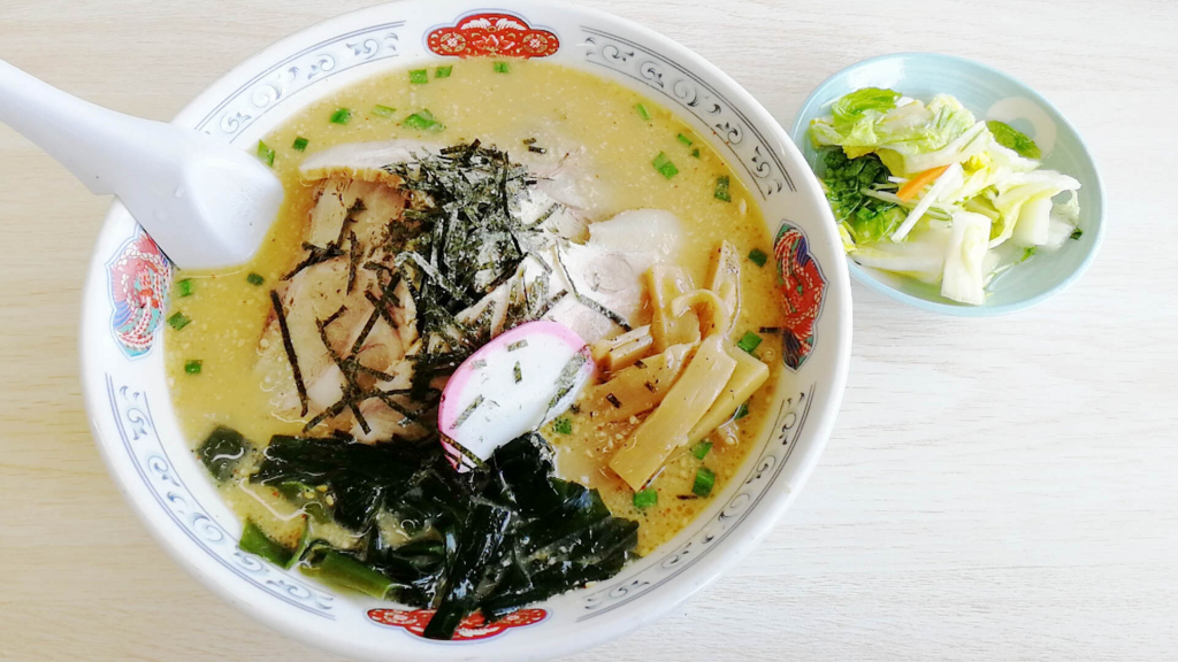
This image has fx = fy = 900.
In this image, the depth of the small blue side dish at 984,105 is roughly 31.5 cm.
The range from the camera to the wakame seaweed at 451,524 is 21.8 cm.
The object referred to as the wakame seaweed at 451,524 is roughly 9.4 cm long.
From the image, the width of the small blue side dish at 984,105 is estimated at 9.9 cm.
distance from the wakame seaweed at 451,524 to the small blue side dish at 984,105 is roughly 23.3 cm
